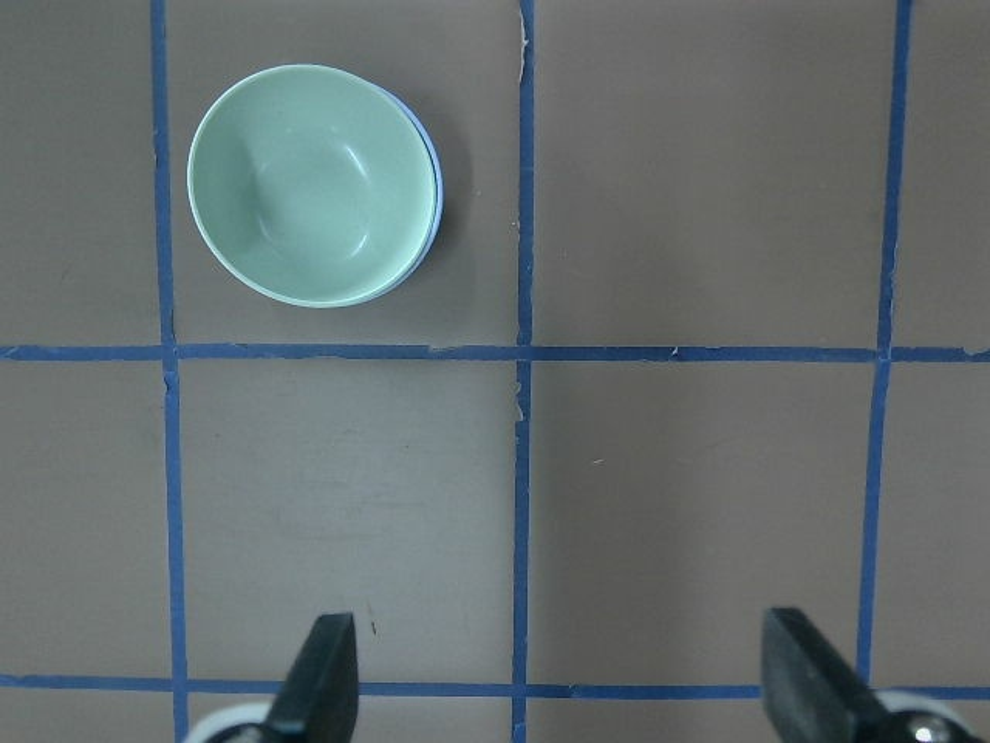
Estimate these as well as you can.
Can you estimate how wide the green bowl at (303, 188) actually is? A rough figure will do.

14cm

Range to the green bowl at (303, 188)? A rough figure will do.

46cm

